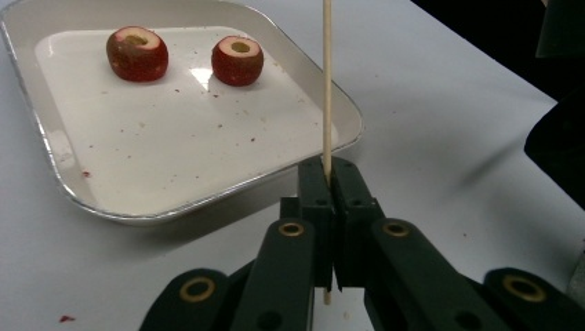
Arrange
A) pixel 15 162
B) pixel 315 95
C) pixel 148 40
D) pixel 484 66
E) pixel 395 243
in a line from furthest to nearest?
pixel 484 66
pixel 315 95
pixel 148 40
pixel 15 162
pixel 395 243

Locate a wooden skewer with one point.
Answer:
(327, 83)

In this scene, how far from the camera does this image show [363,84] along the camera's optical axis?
241 millimetres

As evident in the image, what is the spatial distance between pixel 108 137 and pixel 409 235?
12.9 cm

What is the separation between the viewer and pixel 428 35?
38.1cm

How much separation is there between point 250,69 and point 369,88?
10.9cm

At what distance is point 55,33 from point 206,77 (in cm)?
8.2

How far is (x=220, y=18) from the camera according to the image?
219 millimetres

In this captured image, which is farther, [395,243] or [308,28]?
[308,28]

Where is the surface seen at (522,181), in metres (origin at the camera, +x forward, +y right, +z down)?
(0.223, 0.174, 0.012)

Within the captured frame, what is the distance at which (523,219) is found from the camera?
192mm

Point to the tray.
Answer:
(90, 200)

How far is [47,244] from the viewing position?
0.101 m

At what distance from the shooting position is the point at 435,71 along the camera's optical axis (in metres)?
0.308

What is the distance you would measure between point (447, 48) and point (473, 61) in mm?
38

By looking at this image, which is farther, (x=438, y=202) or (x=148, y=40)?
(x=438, y=202)

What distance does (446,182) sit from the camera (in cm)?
19.2

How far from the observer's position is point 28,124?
0.127 metres

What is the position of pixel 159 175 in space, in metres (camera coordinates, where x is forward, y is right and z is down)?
(0.128, -0.057, 0.005)
